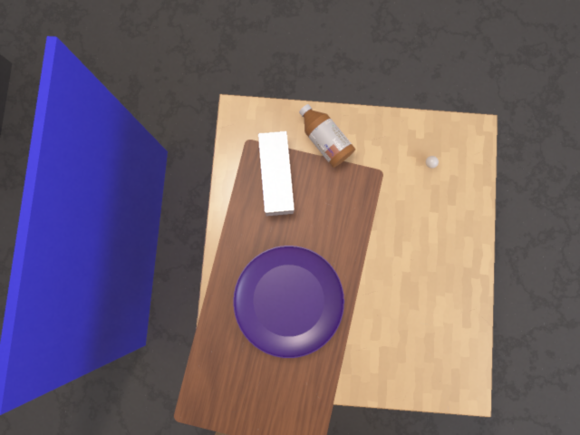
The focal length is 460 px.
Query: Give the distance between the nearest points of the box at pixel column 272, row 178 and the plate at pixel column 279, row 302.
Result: approximately 7.6 centimetres
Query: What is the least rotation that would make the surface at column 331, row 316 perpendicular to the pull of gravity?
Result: approximately 22 deg
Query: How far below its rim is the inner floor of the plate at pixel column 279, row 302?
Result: approximately 2.2 centimetres
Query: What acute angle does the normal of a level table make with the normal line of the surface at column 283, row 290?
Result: approximately 0 deg
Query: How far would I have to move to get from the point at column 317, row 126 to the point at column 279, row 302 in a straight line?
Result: approximately 41.7 centimetres
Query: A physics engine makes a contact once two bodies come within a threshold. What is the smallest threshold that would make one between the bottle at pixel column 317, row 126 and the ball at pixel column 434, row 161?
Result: approximately 17.3 centimetres
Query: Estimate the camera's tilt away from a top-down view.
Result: approximately 7 deg
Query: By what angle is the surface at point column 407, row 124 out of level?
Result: approximately 0 deg
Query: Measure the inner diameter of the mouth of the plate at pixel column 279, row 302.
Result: approximately 24.9 centimetres
